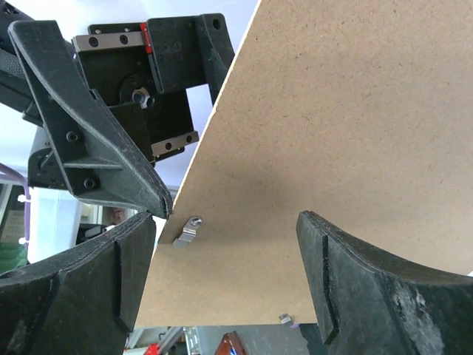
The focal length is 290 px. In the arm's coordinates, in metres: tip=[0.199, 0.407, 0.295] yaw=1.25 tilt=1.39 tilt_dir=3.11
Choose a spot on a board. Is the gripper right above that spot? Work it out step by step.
Board: pixel (340, 133)
Where the gripper would land: (385, 237)
Error right in the image ≈ 0.047 m, ignoring height (the point only appears left of the landing spot because of the viewpoint)
Error up in the image ≈ 0.038 m
Image right, in the arm's axes = (cos(yaw), sin(yaw)) = (cos(1.25), sin(1.25)) = (0.315, 0.949)
Image up, in the arm's axes = (-sin(yaw), cos(yaw)) = (-0.949, 0.315)
Move = error right × image right + error up × image up = 0.047 × (0.315, 0.949) + 0.038 × (-0.949, 0.315) = (-0.021, 0.057) m
Goal = tip + move = (0.199, 0.407) + (-0.021, 0.057) = (0.178, 0.464) m
Length of the move = √((-0.021)² + 0.057²) = 0.061 m
Lined up (within 0.02 m)? 0.061 ≥ 0.02, so no
